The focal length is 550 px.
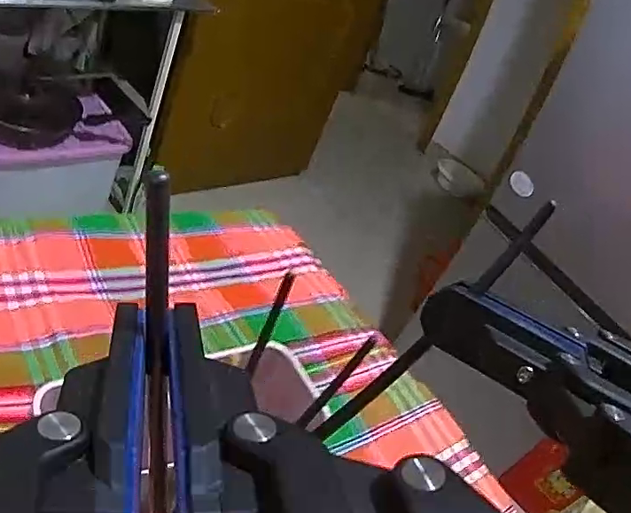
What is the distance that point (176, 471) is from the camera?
0.08 metres

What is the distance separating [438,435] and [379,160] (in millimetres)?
2416

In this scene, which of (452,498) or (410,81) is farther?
(410,81)

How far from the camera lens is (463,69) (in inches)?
115.24

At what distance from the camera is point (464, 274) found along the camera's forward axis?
1.29 metres

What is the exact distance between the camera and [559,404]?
12.4cm

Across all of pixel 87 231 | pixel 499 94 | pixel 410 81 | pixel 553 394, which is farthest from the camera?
pixel 410 81

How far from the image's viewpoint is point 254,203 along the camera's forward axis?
2047 millimetres

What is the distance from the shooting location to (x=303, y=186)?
2297 mm

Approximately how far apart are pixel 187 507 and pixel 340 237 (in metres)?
2.05

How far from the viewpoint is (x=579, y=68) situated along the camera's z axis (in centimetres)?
100.1

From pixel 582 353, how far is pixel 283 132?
199.4cm

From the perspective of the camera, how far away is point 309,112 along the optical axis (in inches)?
83.23

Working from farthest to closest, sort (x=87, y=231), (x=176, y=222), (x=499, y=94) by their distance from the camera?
(x=499, y=94) > (x=176, y=222) > (x=87, y=231)

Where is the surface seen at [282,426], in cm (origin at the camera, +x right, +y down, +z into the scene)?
(-0.4, 2.7, 8.4)

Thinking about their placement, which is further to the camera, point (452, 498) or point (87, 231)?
point (87, 231)

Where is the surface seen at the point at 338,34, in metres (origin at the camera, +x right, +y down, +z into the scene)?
(0.113, -0.810, 1.911)

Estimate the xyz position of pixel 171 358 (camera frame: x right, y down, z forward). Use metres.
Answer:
(-0.027, 0.020, 0.100)

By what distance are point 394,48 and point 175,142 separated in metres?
2.56

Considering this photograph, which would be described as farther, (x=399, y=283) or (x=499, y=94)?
(x=499, y=94)

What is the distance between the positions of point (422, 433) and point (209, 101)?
55.21 inches

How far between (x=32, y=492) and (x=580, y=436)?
11.4 centimetres

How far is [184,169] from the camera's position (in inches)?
70.36
